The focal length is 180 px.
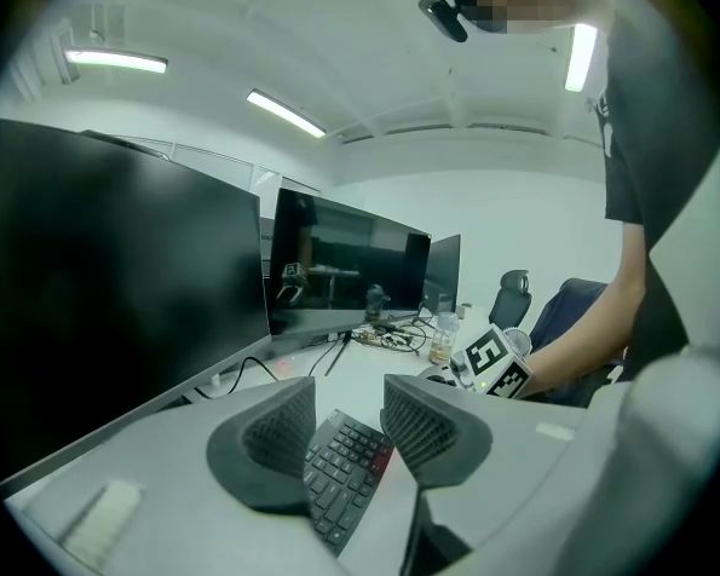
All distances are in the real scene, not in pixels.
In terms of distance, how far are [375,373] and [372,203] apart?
3.17 metres

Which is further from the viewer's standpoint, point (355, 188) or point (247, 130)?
point (355, 188)

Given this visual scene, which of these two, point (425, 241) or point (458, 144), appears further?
point (458, 144)

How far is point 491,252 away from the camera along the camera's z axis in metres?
2.21

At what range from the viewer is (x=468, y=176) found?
2.29 meters

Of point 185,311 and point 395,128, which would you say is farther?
point 395,128

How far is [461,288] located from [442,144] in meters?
2.41

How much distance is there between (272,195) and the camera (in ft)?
8.66

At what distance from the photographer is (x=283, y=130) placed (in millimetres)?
2395

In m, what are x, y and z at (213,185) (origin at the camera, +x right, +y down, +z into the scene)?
(-0.239, -0.170, 0.224)

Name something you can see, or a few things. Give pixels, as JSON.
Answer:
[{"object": "keyboard", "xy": [343, 462]}]

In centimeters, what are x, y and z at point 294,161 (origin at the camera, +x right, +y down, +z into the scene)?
(-115.1, -227.5, 275.2)

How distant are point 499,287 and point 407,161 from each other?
252.3 centimetres

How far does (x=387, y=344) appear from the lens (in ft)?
2.30

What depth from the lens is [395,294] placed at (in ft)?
2.19

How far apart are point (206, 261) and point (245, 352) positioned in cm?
18.1

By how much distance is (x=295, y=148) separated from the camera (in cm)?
269.3

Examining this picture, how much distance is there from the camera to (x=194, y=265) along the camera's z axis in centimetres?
20.5
